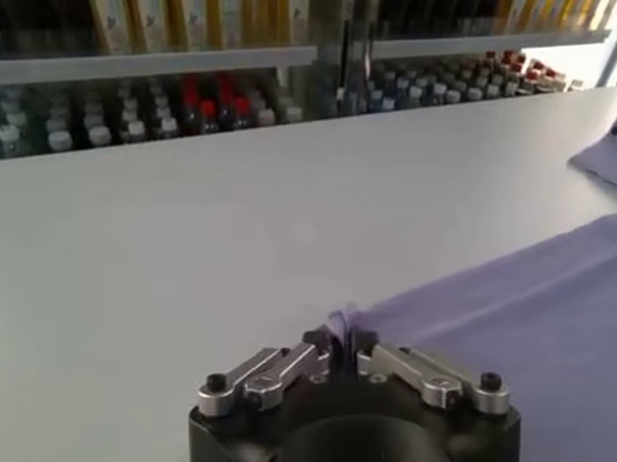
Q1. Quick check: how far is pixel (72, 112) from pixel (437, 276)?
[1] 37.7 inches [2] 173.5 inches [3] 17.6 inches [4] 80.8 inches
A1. [1]

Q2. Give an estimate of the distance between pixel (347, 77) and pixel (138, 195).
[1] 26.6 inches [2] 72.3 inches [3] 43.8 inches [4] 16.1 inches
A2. [1]

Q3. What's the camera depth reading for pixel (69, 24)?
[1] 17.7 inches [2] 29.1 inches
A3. [2]

